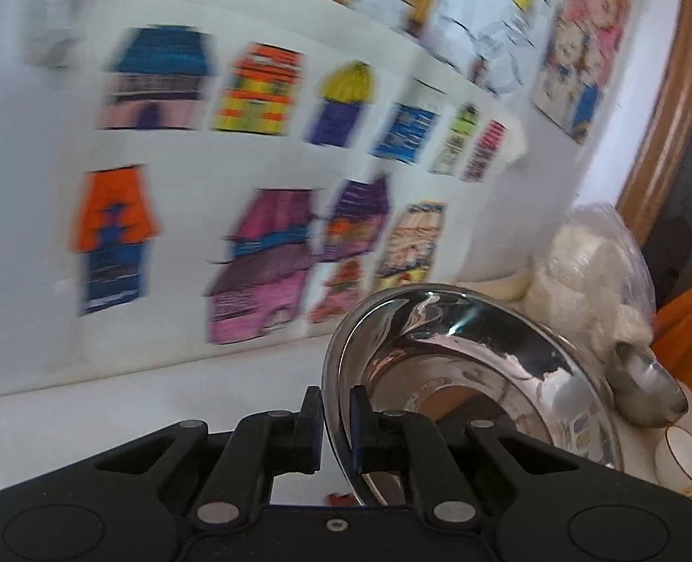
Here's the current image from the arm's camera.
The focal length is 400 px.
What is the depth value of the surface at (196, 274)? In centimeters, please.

Approx. 22.0 centimeters.

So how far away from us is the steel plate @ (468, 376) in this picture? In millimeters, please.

Approx. 206 millimeters.

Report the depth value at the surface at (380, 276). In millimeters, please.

Approx. 338 millimeters.

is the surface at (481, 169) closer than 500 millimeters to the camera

Yes.

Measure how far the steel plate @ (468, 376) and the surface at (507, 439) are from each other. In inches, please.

Approx. 5.0 inches.

